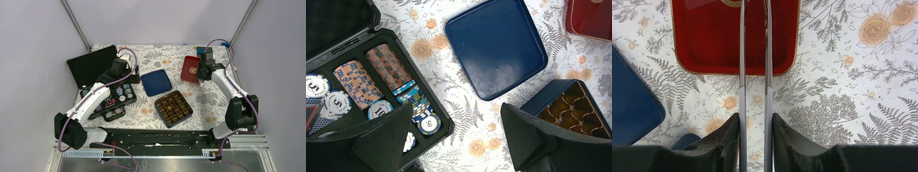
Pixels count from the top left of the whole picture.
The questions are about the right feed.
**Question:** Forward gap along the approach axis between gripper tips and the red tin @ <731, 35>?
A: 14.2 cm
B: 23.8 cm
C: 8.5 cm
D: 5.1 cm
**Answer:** A

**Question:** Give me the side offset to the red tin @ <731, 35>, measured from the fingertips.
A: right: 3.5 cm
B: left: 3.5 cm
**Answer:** B

